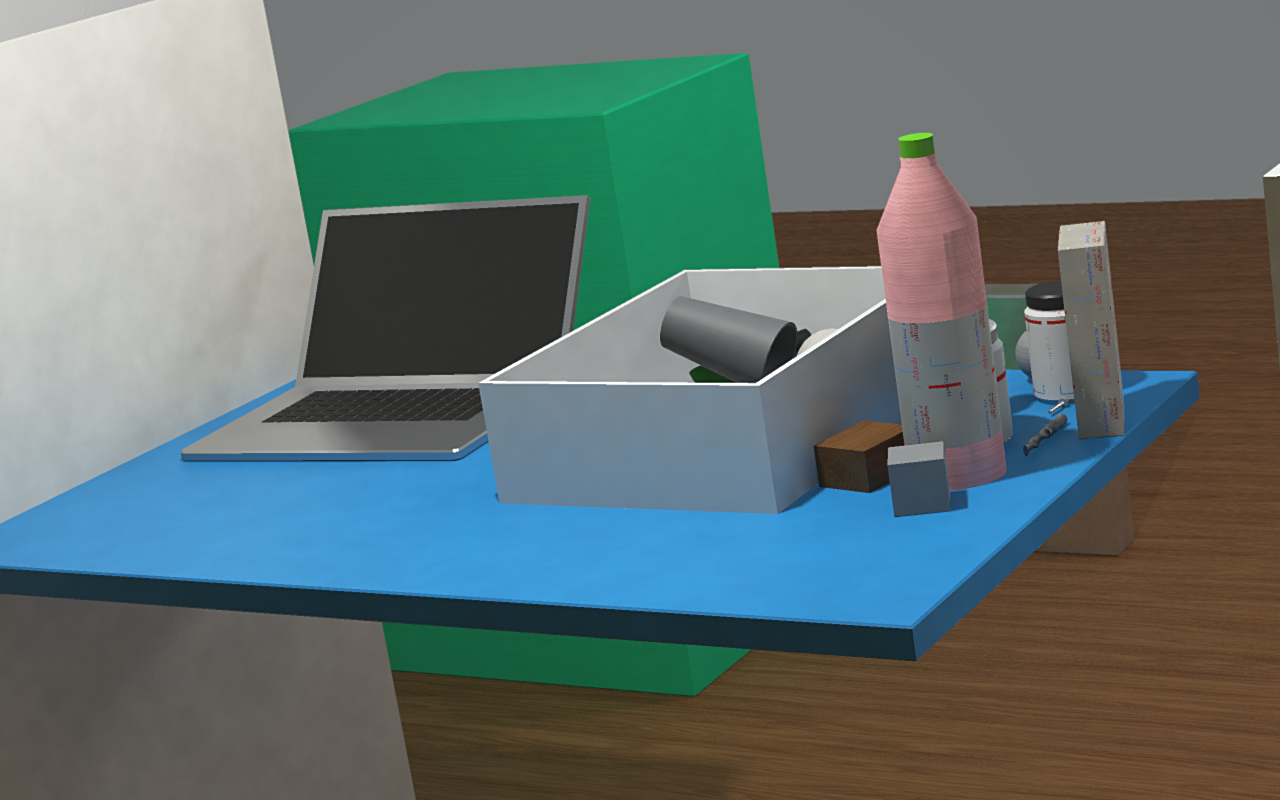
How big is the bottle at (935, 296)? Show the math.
Real size ≈ 31.7 cm
Opposite edges: (915, 134), (959, 489)
Apparent size = sqrt((959 - 915)^2 + (489 - 134)^2) = 358 px
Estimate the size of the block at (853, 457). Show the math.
Real size ≈ 6.6 cm
Opposite edges: (815, 457), (887, 457)
Apparent size = 887 - 815 = 72 px
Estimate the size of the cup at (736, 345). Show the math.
Real size ≈ 12.8 cm
Opposite edges: (661, 328), (792, 358)
Apparent size = sqrt((792 - 661)^2 + (358 - 328)^2) = 134 px
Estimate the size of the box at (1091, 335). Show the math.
Real size ≈ 19.6 cm
Opposite edges: (1080, 224), (1102, 436)
Apparent size = sqrt((1102 - 1080)^2 + (436 - 224)^2) = 213 px
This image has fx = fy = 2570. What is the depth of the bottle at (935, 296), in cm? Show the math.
Distance = focal length * real size / apparent size = 2570 * 31.7 / 358 = 227.6 cm
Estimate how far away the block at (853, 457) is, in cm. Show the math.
Distance = focal length * real size / apparent size = 2570 * 6.6 / 72 = 235.6 cm
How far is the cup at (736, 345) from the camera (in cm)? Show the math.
Distance = focal length * real size / apparent size = 2570 * 12.8 / 134 = 245.5 cm
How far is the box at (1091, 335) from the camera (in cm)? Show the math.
Distance = focal length * real size / apparent size = 2570 * 19.6 / 213 = 236.5 cm
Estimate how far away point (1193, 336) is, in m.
5.761
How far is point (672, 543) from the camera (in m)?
2.255
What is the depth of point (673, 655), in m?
4.172
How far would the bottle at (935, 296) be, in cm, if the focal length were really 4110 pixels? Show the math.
Distance = focal length * real size / apparent size = 4110 * 31.7 / 358 = 363.9 cm
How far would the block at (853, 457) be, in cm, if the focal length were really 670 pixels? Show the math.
Distance = focal length * real size / apparent size = 670 * 6.6 / 72 = 61.4 cm
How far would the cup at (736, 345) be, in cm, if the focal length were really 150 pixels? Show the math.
Distance = focal length * real size / apparent size = 150 * 12.8 / 134 = 14.3 cm
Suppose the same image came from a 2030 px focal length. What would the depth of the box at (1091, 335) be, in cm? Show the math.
Distance = focal length * real size / apparent size = 2030 * 19.6 / 213 = 186.8 cm
